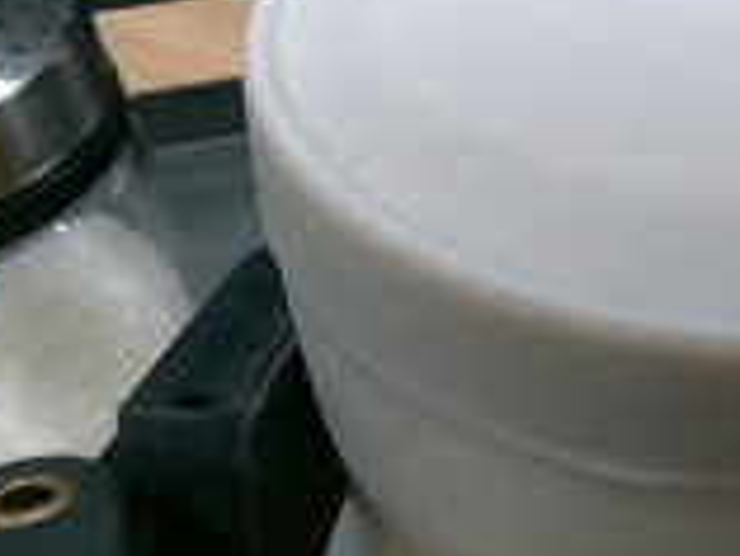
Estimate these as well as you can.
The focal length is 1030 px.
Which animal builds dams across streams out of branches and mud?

Beavers build dams across streams out of branches and mud.

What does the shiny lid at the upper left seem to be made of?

Metal

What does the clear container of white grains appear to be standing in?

It appears to be standing in a dark grey tray.

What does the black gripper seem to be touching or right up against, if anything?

The large white round container

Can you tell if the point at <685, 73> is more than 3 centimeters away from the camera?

Yes

